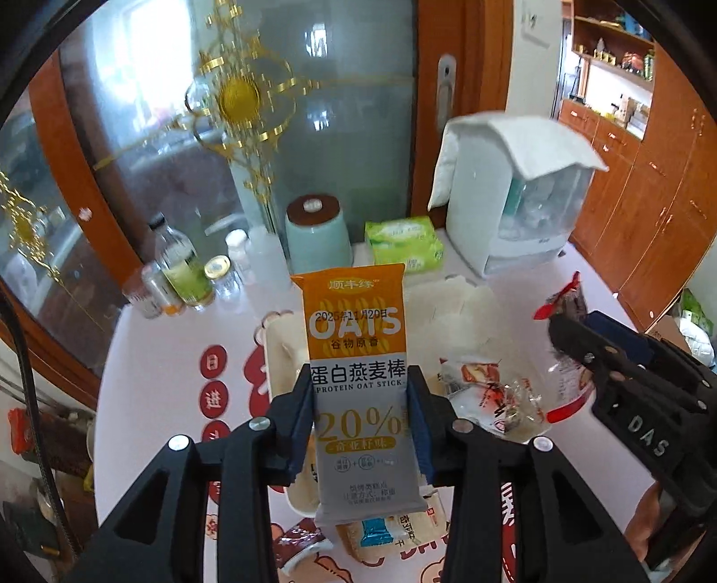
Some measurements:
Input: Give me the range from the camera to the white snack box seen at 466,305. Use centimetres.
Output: About 41.5 cm.
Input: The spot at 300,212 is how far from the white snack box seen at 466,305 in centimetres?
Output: About 29.9 cm.
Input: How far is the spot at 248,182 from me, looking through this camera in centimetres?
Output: About 42.1 cm.
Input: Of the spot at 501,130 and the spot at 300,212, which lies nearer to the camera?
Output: The spot at 501,130.
